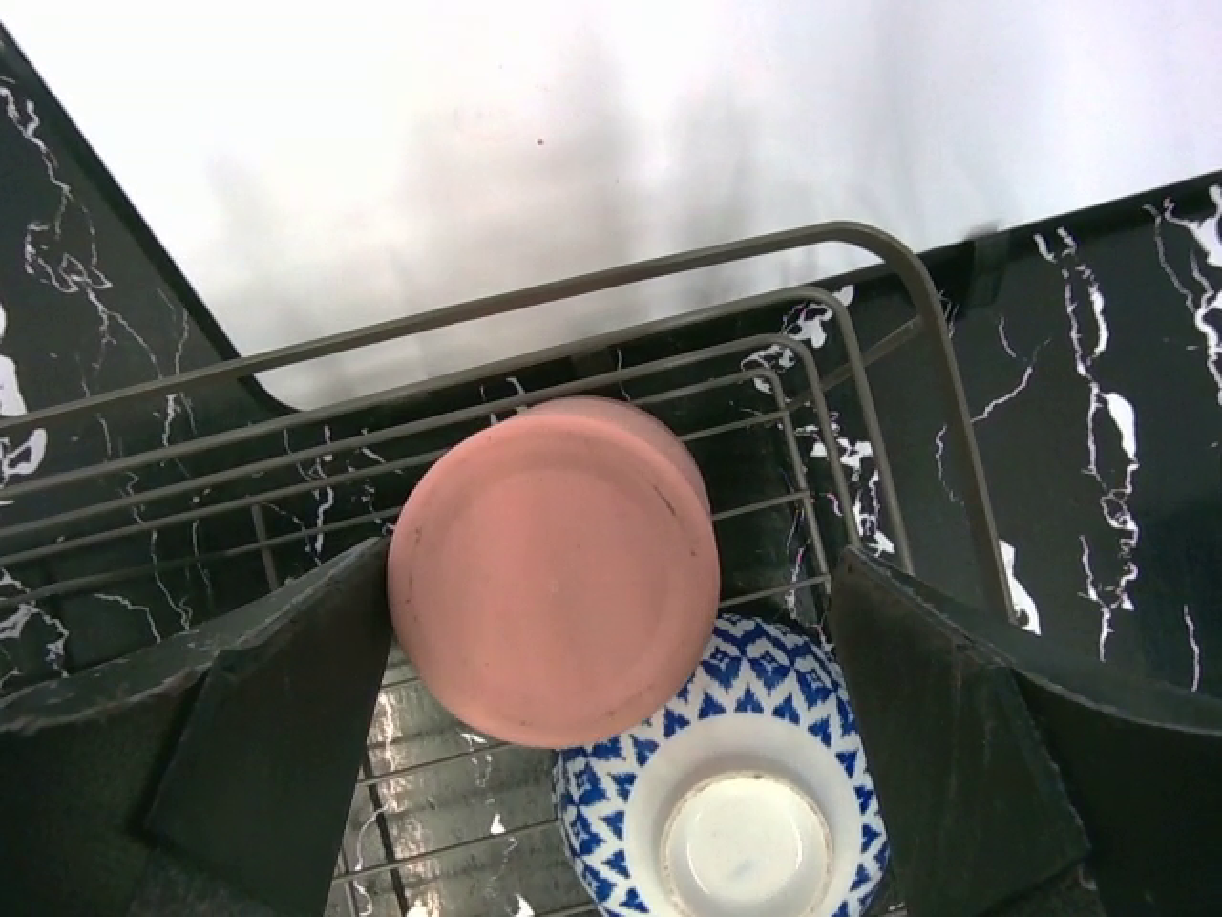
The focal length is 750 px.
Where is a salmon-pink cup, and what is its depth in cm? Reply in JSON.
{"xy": [554, 581], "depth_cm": 13.1}
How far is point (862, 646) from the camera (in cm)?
12.9
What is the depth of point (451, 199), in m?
0.219
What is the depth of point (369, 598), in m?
0.130
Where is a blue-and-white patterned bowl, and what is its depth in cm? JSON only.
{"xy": [732, 807], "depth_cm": 20.6}
